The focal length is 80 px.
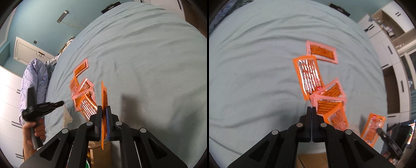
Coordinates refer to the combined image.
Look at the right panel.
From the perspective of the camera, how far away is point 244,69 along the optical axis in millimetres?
132

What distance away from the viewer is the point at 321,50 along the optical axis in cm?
22.4

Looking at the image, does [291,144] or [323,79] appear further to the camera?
[323,79]

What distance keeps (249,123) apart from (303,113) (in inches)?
4.74

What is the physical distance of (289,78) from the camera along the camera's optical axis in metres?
0.171

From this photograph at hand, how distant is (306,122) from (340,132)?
0.132 feet

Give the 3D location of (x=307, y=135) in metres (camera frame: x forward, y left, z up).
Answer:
(0.066, 0.004, -0.046)

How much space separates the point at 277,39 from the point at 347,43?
290mm

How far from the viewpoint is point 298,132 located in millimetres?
69

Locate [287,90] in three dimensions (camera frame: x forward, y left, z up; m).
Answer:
(0.163, 0.051, -0.006)

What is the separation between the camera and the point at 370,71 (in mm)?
324

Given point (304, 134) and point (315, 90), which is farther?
point (315, 90)

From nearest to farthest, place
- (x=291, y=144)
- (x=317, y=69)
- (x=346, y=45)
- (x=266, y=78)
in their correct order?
(x=291, y=144) → (x=266, y=78) → (x=317, y=69) → (x=346, y=45)

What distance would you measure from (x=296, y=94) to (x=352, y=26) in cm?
66.8

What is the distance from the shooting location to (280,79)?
0.162 meters

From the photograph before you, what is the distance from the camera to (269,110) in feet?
0.454

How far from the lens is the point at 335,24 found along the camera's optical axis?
31.7 cm
